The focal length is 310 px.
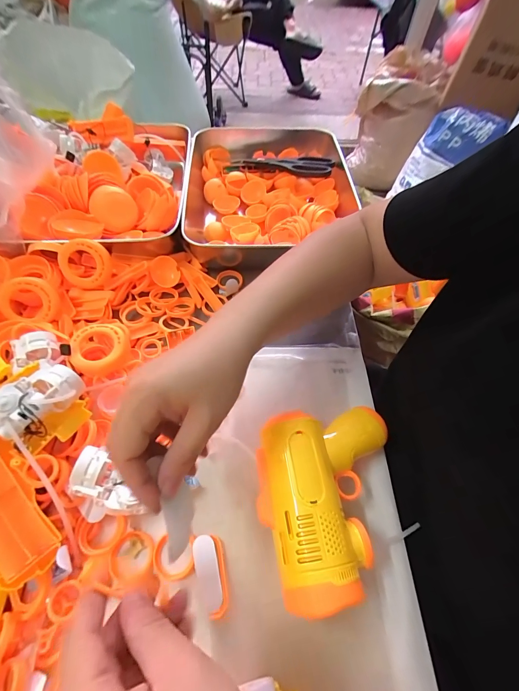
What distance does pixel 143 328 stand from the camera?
36.5 centimetres

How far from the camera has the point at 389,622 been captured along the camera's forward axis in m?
0.236

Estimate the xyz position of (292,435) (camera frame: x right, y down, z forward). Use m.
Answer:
(0.027, 0.074, 0.254)

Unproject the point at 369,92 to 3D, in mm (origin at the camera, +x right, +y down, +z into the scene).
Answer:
(538, -1238, 1522)

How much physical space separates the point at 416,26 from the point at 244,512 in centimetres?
234.3

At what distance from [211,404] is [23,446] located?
16.6cm

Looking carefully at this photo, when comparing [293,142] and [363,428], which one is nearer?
[363,428]

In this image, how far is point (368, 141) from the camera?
1772 mm

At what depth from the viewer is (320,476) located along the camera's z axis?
0.240 meters

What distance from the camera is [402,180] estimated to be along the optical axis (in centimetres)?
158.1

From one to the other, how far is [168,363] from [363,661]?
0.835 ft

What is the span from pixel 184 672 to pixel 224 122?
2926mm

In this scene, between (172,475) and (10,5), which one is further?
(10,5)

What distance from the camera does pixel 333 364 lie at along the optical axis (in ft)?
1.152

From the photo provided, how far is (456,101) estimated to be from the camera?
1.343m

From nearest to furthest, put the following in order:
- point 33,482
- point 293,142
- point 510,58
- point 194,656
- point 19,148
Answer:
point 194,656, point 33,482, point 19,148, point 293,142, point 510,58

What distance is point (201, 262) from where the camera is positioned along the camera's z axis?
415 mm

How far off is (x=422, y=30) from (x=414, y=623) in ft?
7.839

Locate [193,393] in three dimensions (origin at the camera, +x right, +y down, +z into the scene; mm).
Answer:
(-40, 29, 187)

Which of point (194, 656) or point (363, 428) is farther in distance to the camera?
point (363, 428)

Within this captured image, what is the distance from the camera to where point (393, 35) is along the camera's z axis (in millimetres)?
1620

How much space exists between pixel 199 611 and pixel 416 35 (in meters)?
2.413

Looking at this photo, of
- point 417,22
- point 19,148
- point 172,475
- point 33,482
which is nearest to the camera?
point 172,475
